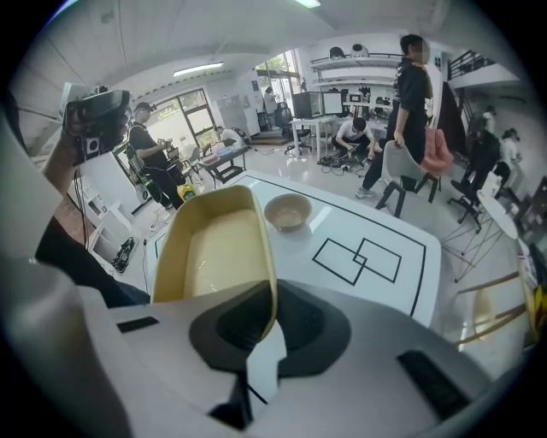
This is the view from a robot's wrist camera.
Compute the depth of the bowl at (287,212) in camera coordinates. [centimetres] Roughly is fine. 36 cm.
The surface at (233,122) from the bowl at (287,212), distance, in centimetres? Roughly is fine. 505 cm.
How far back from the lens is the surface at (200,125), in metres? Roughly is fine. 3.68 m.
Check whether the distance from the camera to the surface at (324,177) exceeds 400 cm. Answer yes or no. No.
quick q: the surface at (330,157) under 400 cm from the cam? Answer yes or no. Yes.
